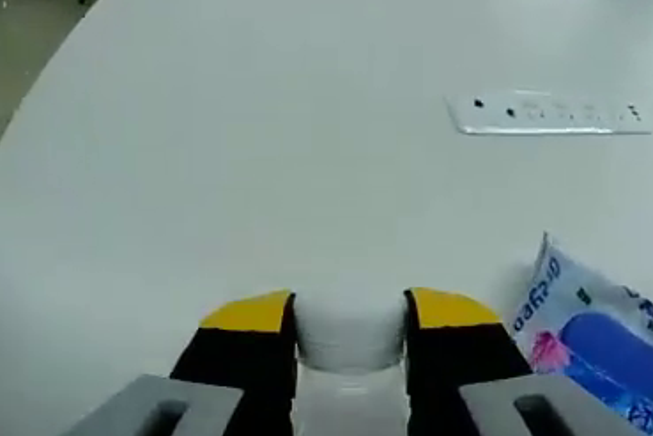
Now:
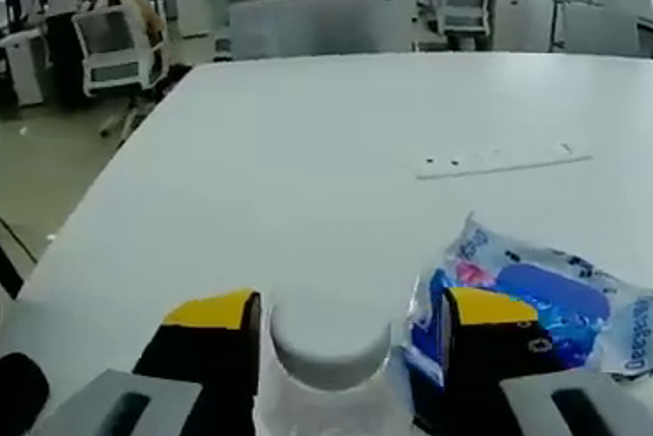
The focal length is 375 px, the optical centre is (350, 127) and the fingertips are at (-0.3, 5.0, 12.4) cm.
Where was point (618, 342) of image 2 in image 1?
out of view
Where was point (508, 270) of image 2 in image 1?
[577, 319]
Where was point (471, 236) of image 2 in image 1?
[545, 269]
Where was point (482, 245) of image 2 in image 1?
[554, 281]
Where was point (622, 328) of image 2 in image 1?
out of view
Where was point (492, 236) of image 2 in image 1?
[566, 266]
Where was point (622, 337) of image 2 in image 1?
out of view
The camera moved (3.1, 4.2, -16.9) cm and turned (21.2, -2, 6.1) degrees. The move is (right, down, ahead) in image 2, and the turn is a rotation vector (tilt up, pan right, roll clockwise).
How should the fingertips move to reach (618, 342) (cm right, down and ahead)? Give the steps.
In image 1: out of view, so can't triangulate
Estimated depth ≈ 20.1 cm
Right of the camera ≈ 21.1 cm
Down from the camera ≈ 17.0 cm
Offset = (right, down, depth) - fingertips = (21.1, 17.0, 20.1) - (-0.3, 5.0, 12.4) = (21.4, 12.0, 7.7) cm
Would closing now pinch that exact spot? no
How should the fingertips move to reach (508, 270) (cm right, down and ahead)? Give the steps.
In image 1: (577, 319)
Lens distortion: too large to triangulate
Estimated depth ≈ 29.5 cm
Right of the camera ≈ 14.0 cm
Down from the camera ≈ 12.7 cm
Offset = (right, down, depth) - fingertips = (14.0, 12.7, 29.5) - (-0.3, 5.0, 12.4) = (14.3, 7.7, 17.1) cm
Would closing now pinch that exact spot? no
